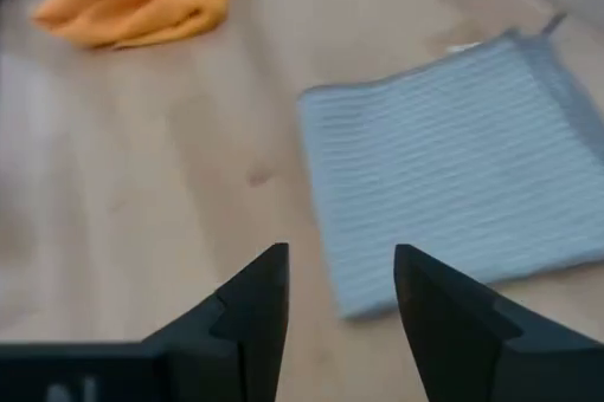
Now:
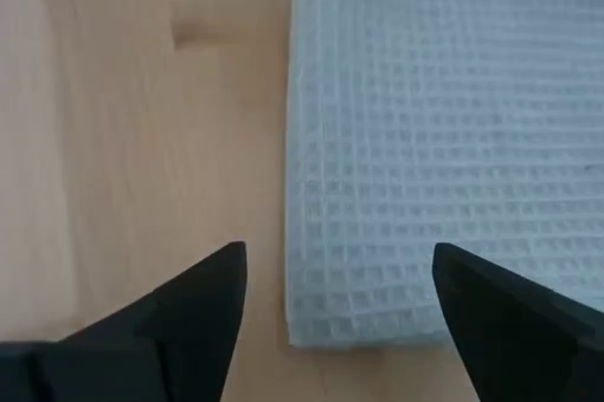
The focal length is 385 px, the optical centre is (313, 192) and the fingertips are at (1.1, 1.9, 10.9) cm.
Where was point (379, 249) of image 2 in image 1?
[374, 256]
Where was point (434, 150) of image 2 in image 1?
[399, 193]
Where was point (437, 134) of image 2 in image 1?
[400, 183]
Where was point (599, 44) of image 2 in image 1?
[495, 93]
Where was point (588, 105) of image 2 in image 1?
[496, 133]
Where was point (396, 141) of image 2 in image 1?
[374, 196]
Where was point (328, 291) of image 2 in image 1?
[354, 284]
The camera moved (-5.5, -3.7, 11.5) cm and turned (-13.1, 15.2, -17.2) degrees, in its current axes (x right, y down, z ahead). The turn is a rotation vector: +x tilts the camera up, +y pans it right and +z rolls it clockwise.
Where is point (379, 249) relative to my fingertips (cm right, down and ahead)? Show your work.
In image 1: (374, 256)
Lens distortion: small
Corrected for the turn = (374, 256) rotated by (13.1, -15.2, 17.2) degrees = (264, 168)
Shift in x = 264 - 379 = -115 px
Pixels from centre = 264 - 313 = -49 px
Depth = (focal length * move right - pixels from centre * move ahead) / shift = (385 * (-5.5) - (-49) * 11.5) / (-115) = (-2117.5 - (-563.5)) / (-115) = -1554 / (-115) = 13.5 cm
Right of the camera = (x - centre x) * depth / focal length = (379 - 313) * 13.5 / 385 = 2.3 cm
Down from the camera = (y - centre y) * depth / focal length = (249 - 192) * 13.5 / 385 = 2.0 cm
From the fingertips = (right, down, depth) - fingertips = (2.3, 2.0, 13.5) - (1.1, 1.9, 10.9) = (1.2, 0.1, 2.6) cm
Between the fingers? no
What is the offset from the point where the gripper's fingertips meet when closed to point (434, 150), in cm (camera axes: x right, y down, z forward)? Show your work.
In image 1: (399, 193)
Lens distortion: small
Corrected for the turn = (399, 193) rotated by (13.1, -15.2, 17.2) degrees = (306, 116)
Shift in x = 306 - 434 = -128 px
Pixels from centre = 306 - 313 = -7 px
Depth = (focal length * move right - pixels from centre * move ahead) / shift = (385 * (-5.5) - (-7) * 11.5) / (-128) = (-2117.5 - (-80.5)) / (-128) = -2037 / (-128) = 15.9 cm
Right of the camera = (x - centre x) * depth / focal length = (434 - 313) * 15.9 / 385 = 5.0 cm
Down from the camera = (y - centre y) * depth / focal length = (150 - 192) * 15.9 / 385 = -1.7 cm
From the fingertips = (right, down, depth) - fingertips = (5.0, -1.7, 15.9) - (1.1, 1.9, 10.9) = (3.9, -3.6, 5.0) cm
Between the fingers? no
